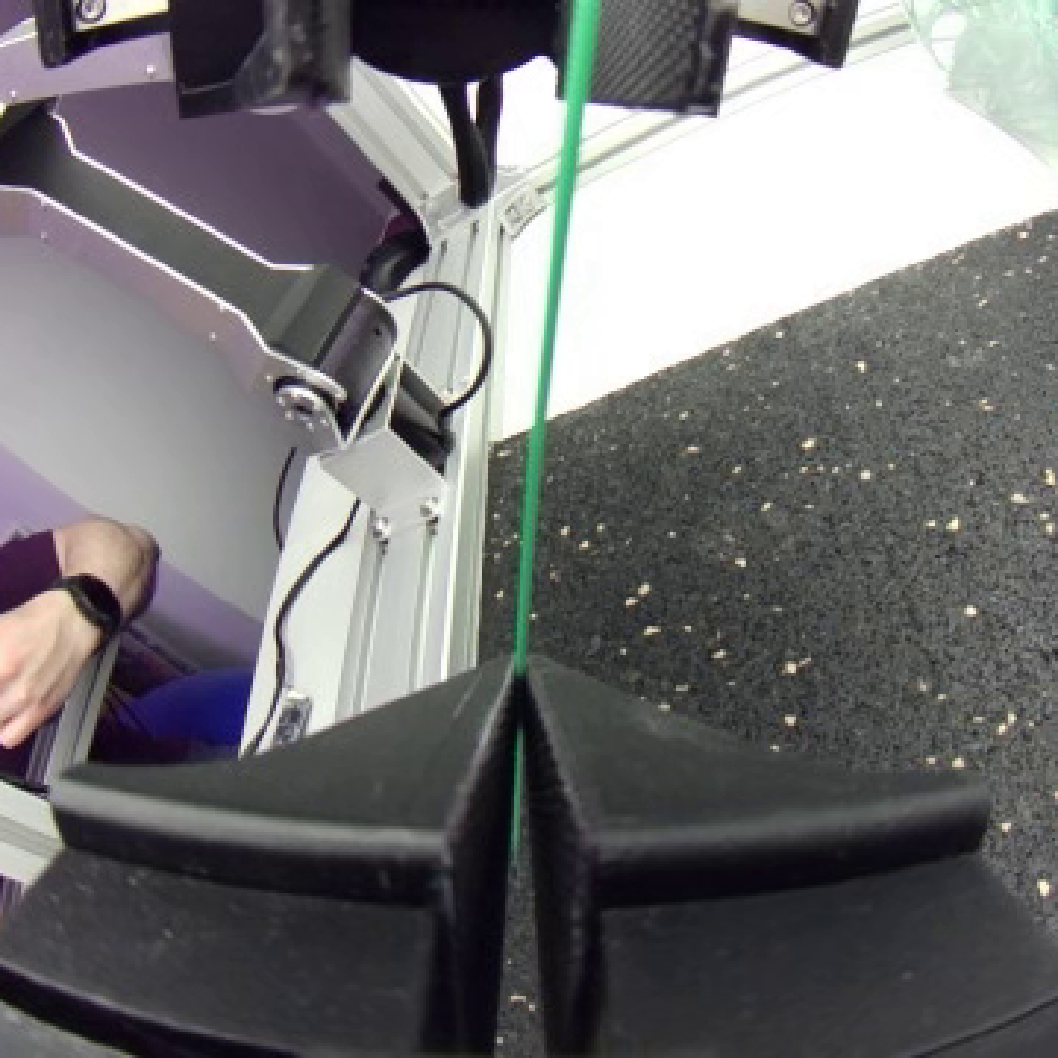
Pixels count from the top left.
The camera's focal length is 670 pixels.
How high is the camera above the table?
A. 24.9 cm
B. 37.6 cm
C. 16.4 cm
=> A
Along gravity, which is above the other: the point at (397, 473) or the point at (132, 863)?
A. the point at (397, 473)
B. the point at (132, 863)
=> B
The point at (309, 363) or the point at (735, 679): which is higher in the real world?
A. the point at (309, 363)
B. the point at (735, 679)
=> A
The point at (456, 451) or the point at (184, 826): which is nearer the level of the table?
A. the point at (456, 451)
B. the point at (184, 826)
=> A
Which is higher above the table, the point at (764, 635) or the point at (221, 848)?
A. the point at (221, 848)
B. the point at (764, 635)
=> A
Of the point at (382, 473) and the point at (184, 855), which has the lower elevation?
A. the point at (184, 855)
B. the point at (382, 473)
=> B
